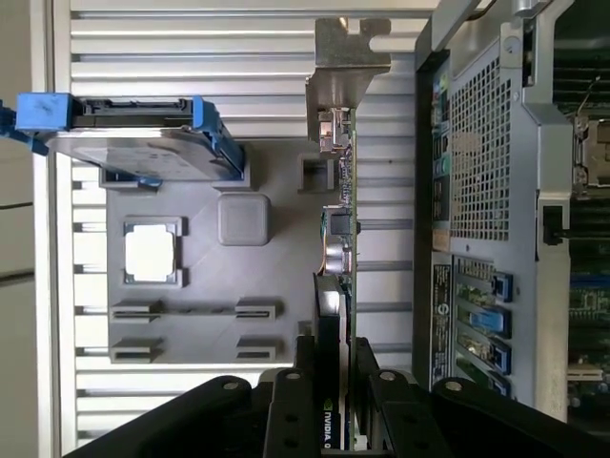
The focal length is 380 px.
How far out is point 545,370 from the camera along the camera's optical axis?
186mm

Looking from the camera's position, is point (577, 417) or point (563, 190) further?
point (577, 417)

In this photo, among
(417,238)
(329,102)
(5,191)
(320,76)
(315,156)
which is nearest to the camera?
(320,76)

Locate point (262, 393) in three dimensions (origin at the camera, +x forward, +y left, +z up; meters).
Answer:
(0.111, 0.013, -0.047)

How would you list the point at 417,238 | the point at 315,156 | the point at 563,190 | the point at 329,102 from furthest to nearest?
the point at 417,238, the point at 315,156, the point at 563,190, the point at 329,102

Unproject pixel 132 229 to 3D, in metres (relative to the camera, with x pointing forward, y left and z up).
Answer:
(0.334, 0.154, 0.003)

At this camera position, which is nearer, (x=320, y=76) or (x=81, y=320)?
(x=320, y=76)

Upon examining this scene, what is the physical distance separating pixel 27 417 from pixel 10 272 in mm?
997

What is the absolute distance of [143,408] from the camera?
35.8cm

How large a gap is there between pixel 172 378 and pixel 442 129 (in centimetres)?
33.1

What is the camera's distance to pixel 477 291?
0.286m

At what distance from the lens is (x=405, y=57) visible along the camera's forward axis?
35.1 centimetres

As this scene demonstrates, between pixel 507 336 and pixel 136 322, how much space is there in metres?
0.285

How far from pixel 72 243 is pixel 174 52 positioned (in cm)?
20.4

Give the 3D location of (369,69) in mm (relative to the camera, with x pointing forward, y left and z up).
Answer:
(125, -21, 54)

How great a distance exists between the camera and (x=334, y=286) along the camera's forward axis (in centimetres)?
15.0

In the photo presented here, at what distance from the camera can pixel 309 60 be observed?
0.352m

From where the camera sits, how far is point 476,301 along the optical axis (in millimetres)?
289

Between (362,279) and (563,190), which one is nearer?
(563,190)

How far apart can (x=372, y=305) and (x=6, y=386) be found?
1.410 m

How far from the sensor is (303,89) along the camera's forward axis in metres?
0.352

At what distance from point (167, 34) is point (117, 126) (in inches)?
7.94

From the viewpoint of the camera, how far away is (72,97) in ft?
0.643
